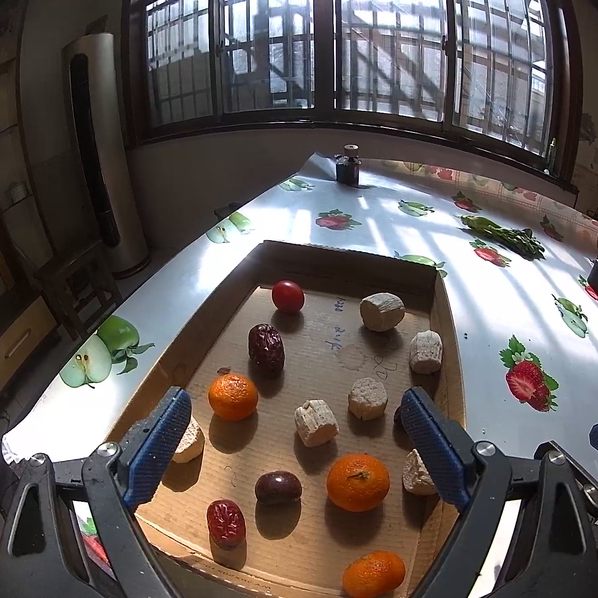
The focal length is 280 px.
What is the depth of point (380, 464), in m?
0.139
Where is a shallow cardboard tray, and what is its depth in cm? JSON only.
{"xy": [298, 549], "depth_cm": 12.0}
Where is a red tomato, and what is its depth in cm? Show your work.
Position in the image: (288, 297)
Edge pixels: (271, 296), (304, 296)
Size in the image = 304 - 271 = 33 px
Physical size ≈ 3.0 cm
Depth = focal length · physical size / size in the image = 280 · 3.0 / 33 = 25.5 cm
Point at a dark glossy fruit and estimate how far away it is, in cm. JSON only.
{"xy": [275, 486], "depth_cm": 13.4}
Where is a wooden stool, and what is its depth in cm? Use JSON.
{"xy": [86, 260], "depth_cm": 110.0}
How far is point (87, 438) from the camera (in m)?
0.162
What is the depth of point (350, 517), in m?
0.135
